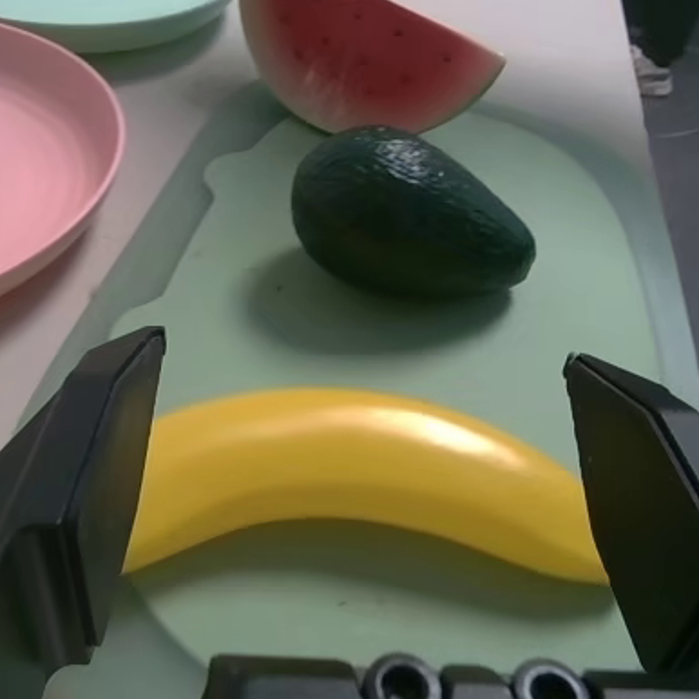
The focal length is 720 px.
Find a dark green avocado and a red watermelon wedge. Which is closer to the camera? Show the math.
Dark green avocado: at (392, 216), depth ≈ 23.5 cm
Red watermelon wedge: at (344, 55), depth ≈ 31.6 cm
Depths: 23.5 < 31.6
Answer: dark green avocado
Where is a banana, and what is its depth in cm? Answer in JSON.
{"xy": [243, 460], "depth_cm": 18.3}
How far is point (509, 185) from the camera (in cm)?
33.7
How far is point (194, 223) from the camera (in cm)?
28.9
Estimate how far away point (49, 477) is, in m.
0.084
